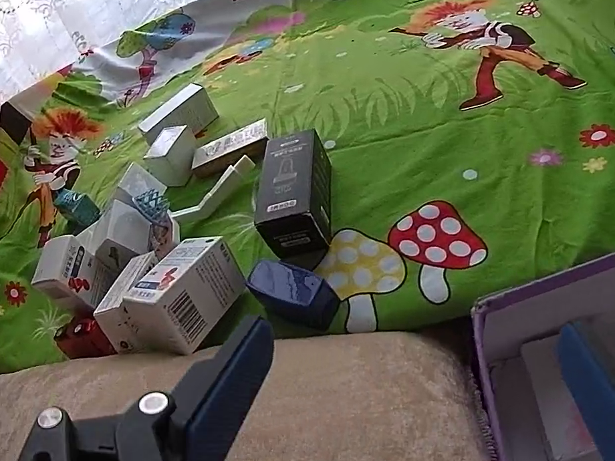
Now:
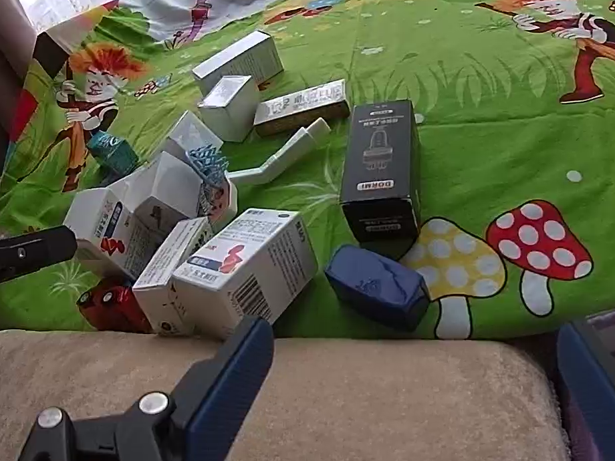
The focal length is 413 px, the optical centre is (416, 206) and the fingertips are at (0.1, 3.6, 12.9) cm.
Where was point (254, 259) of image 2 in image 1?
[184, 277]
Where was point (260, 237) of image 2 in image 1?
[190, 260]
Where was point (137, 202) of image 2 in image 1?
[97, 246]
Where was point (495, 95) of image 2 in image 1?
[400, 113]
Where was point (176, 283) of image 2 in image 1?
[127, 305]
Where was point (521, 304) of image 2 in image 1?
[420, 294]
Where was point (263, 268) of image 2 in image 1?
[193, 285]
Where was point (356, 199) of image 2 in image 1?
[266, 219]
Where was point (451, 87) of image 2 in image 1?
[361, 112]
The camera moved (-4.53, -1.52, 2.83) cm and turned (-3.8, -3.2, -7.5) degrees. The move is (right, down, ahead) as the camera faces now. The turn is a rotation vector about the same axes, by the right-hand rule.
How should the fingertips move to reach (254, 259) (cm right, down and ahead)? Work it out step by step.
Match in image 1: (184, 277)
Lens distortion: too large to triangulate
Depth ~ 18.2 cm
Right of the camera ~ -7.6 cm
Down from the camera ~ 2.5 cm
From the fingertips = (right, down, depth) - fingertips = (-7.6, 2.5, 18.2) - (0.1, 3.6, 12.9) = (-7.7, -1.1, 5.3) cm
Between the fingers? no
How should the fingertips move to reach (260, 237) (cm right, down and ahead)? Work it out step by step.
Match in image 1: (190, 260)
Lens distortion: too large to triangulate
Depth ~ 19.4 cm
Right of the camera ~ -7.8 cm
Down from the camera ~ 1.5 cm
From the fingertips = (right, down, depth) - fingertips = (-7.8, 1.5, 19.4) - (0.1, 3.6, 12.9) = (-7.9, -2.1, 6.5) cm
Between the fingers? no
